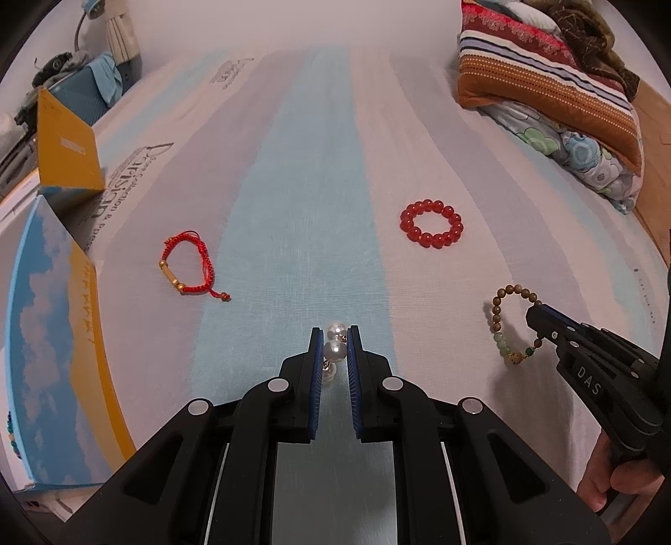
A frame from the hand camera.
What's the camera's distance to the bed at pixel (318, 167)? 12.2 inches.
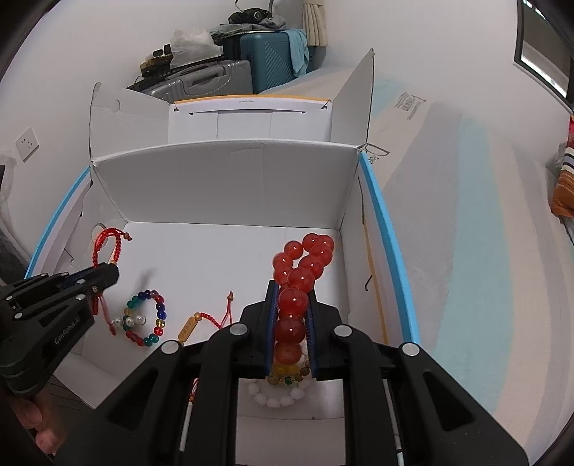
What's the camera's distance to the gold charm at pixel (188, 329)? 7.6 inches.
